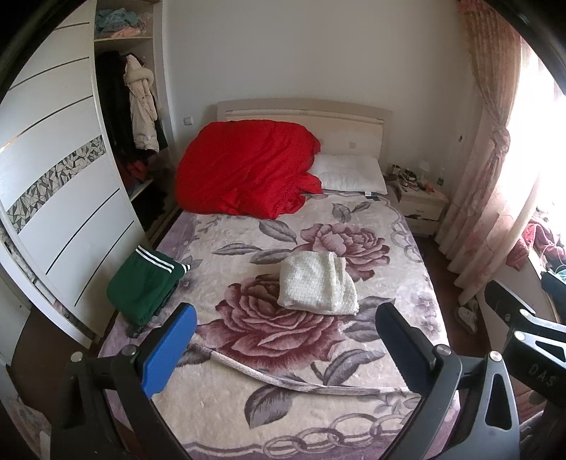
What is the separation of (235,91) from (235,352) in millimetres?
1544

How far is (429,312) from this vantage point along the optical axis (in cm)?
68.4

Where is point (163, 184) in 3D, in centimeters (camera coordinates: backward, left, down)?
(-154.4, 103.3, -47.4)

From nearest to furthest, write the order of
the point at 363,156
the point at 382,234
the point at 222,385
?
1. the point at 222,385
2. the point at 382,234
3. the point at 363,156

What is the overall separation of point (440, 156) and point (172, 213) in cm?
235.2

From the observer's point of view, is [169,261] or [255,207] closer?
[169,261]

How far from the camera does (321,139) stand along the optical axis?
55.42 inches

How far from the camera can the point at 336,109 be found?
4.182 feet

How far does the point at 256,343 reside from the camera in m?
0.61

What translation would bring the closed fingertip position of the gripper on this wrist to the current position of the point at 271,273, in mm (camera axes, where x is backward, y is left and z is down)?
(-694, 64, 88)

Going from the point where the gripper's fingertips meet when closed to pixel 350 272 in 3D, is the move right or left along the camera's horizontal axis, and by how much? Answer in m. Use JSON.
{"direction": "right", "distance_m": 0.250}

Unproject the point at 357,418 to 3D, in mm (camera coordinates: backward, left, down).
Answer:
(-421, -193, 488)

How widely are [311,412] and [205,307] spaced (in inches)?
19.26

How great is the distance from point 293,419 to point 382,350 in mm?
357

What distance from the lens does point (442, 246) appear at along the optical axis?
1.49 m

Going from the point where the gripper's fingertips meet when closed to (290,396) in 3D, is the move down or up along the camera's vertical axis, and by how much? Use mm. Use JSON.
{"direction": "down", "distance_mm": 388}

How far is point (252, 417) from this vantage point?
42.7 centimetres

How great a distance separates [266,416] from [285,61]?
5.806 ft

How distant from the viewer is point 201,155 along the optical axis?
110.1 centimetres

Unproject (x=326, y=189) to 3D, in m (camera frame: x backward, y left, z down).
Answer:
(-1.316, -0.241, -0.327)

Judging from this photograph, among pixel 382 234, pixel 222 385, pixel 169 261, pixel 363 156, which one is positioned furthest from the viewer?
pixel 363 156

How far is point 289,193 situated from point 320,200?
0.20 m

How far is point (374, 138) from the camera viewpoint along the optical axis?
4.457 feet

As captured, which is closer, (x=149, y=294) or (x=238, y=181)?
(x=149, y=294)

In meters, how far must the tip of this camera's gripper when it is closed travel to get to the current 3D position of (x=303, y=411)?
0.53

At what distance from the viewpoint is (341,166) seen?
1.38 meters

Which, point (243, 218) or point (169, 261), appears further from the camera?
point (243, 218)
